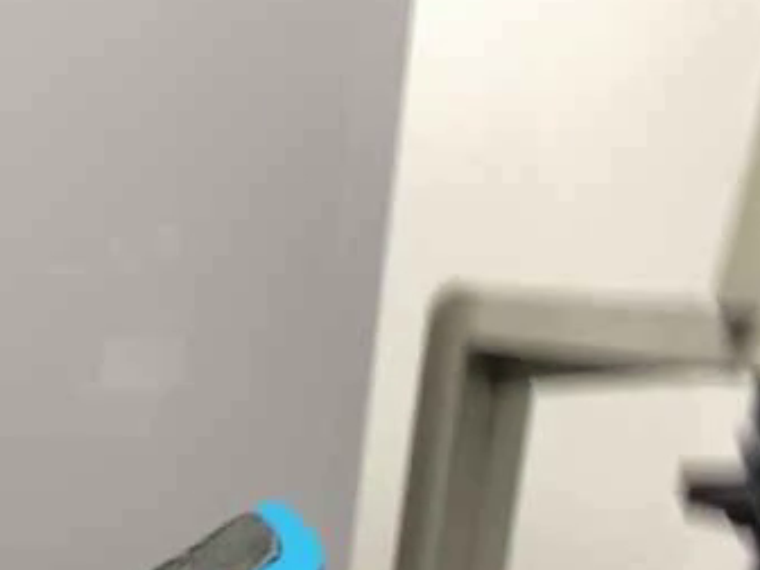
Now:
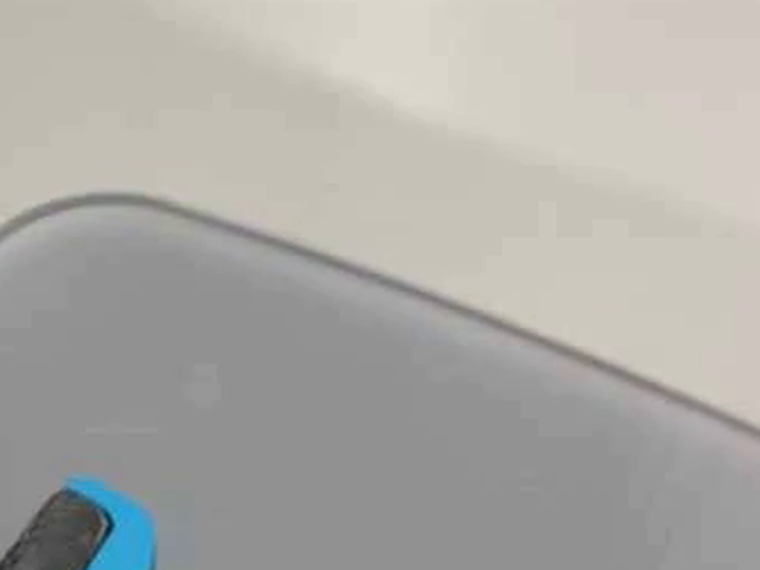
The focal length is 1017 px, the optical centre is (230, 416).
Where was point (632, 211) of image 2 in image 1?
out of view
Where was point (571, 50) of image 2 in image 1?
out of view
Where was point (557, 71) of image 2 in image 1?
out of view
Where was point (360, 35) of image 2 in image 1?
out of view
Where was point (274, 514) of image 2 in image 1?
out of view
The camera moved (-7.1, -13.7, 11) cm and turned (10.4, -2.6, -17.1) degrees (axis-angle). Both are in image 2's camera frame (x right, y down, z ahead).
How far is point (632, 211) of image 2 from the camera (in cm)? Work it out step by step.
Match in image 1: out of view, so can't triangulate
Depth by eye: about 86.3 cm
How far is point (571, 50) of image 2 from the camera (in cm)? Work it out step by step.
Match in image 1: out of view, so can't triangulate
Depth by eye: about 88.2 cm
